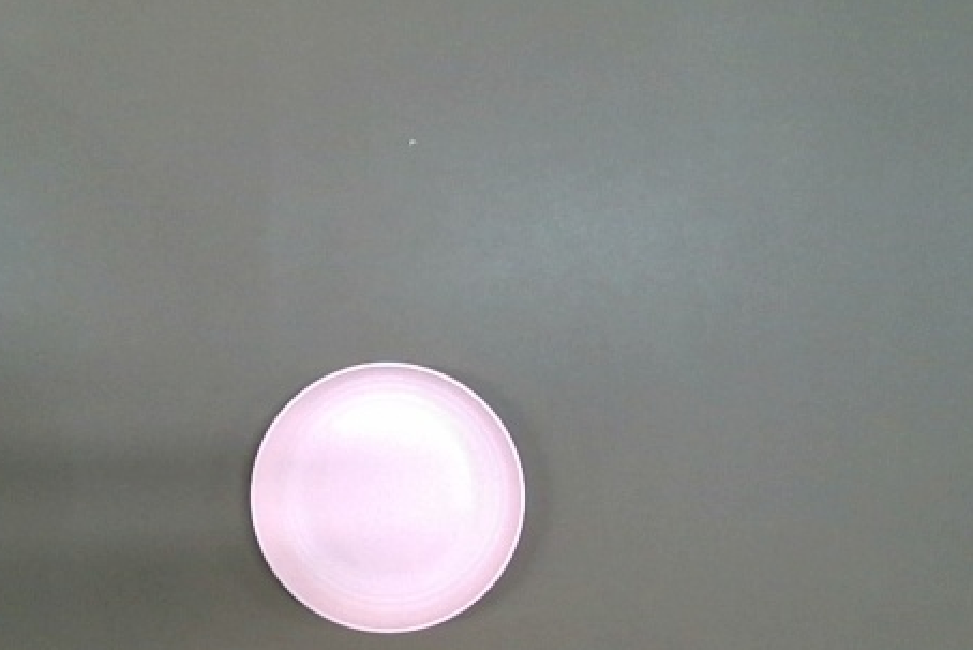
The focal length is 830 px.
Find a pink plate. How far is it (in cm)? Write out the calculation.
Location: (388, 498)
Edges: (249, 498), (526, 498)
Size in pixels = 526 - 249 = 277 px
Physical size ≈ 19.9 cm
Depth = focal length * physical size / size in pixels = 830 * 19.9 / 277 = 59.6 cm
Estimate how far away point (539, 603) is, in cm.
62.4
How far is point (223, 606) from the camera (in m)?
0.628
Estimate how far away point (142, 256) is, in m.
0.606
